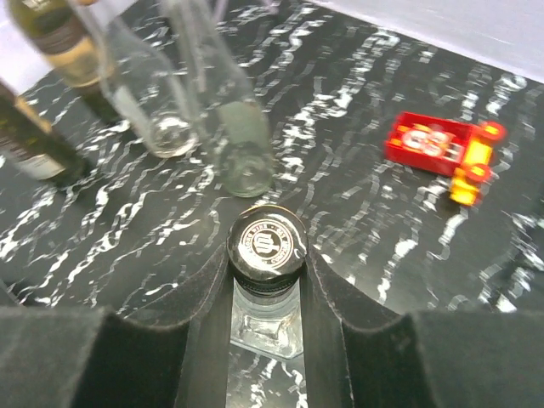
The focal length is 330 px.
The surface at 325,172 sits 47.4 cm from the camera.
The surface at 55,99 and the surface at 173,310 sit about 69.2 cm from each other.
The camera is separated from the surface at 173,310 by 7.4 cm.
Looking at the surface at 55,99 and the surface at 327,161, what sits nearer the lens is the surface at 327,161.
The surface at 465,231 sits 41.3 cm from the camera.
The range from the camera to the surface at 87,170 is 52.9 cm.
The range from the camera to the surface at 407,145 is 44.9 cm.
